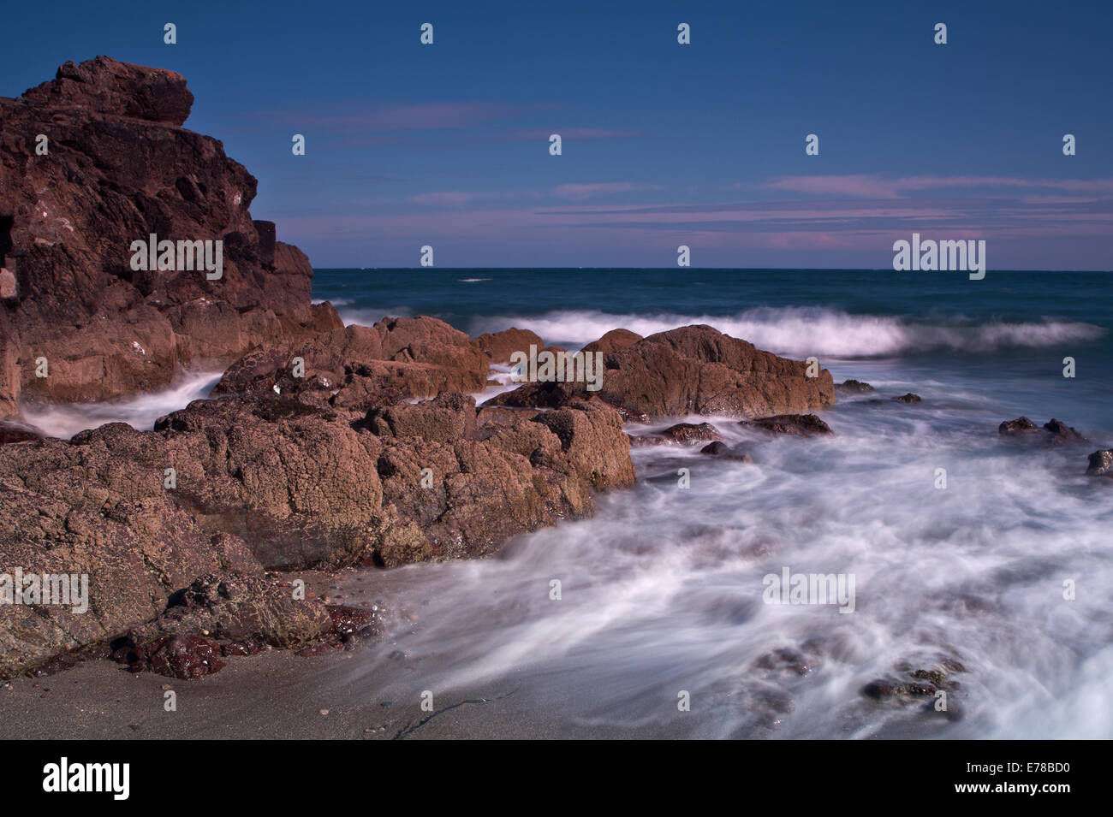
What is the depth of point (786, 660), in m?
4.60
